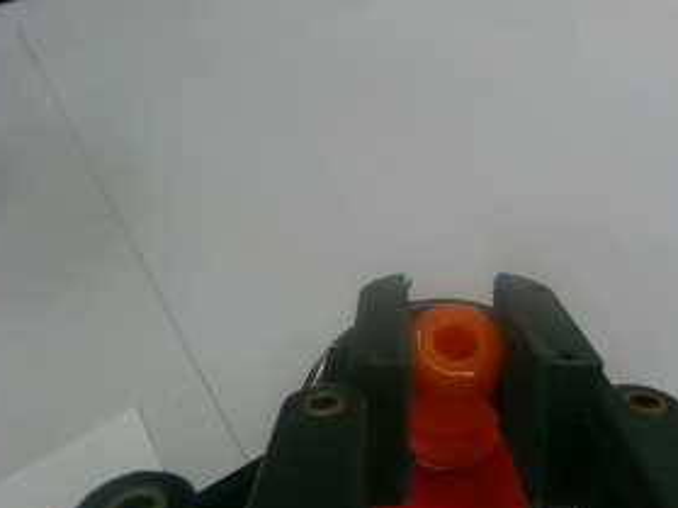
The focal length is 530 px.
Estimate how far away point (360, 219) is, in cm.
18.3
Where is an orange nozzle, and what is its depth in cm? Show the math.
Pixel: (458, 341)
Edges: (455, 468), (460, 305)
Size in the image = sqrt((460 - 455)**2 + (468 - 305)**2) = 163 px
Real size ~ 3.0 cm
Distance from the camera = focal length * real size / size in the image = 530 * 3.0 / 163 = 9.8 cm
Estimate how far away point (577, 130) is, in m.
0.209
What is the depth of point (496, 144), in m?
0.206
